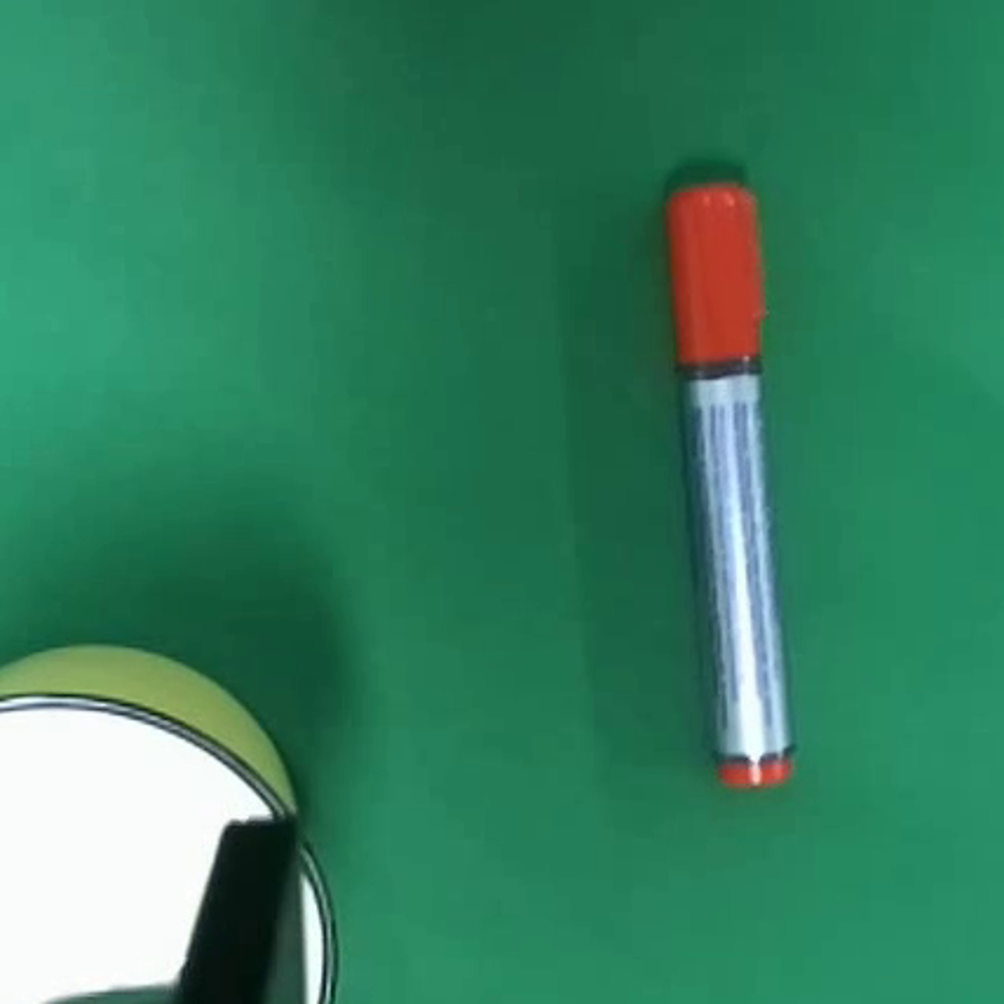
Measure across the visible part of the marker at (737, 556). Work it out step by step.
Actual size ≈ 13.1 cm
Endpoints: (708, 181), (755, 787)
Apparent size = √((755 - 708)² + (787 - 181)²) = 608 px
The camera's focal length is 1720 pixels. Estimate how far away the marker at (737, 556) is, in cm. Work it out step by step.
Depth = focal length · actual size / apparent size = 1720 · 13.1 / 608 = 37.1 cm
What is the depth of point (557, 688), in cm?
39.0
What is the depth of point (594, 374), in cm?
37.7
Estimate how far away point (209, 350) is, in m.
0.367
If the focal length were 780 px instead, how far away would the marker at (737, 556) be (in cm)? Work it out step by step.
Depth = focal length · actual size / apparent size = 780 · 13.1 / 608 = 16.8 cm
